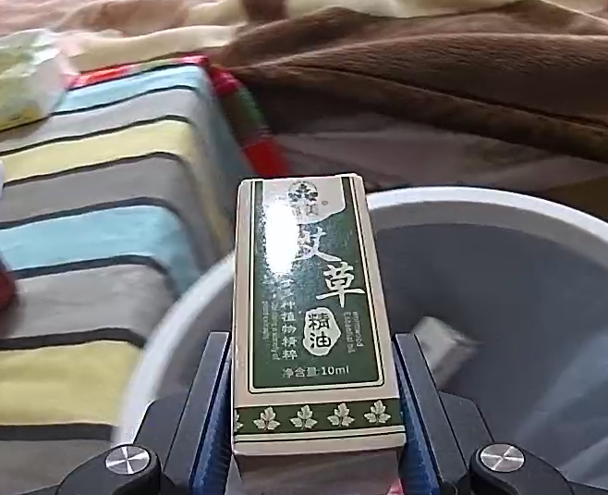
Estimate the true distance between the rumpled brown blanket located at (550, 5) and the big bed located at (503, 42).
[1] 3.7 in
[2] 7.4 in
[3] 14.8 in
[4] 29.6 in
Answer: [2] 7.4 in
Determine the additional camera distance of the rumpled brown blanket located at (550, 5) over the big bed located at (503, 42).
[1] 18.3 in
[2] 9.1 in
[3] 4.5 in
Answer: [3] 4.5 in
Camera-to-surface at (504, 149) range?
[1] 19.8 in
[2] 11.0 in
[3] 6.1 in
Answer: [1] 19.8 in
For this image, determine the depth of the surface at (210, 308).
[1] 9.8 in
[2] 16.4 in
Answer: [1] 9.8 in
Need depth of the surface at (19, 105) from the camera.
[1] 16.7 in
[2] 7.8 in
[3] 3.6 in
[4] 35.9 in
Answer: [1] 16.7 in
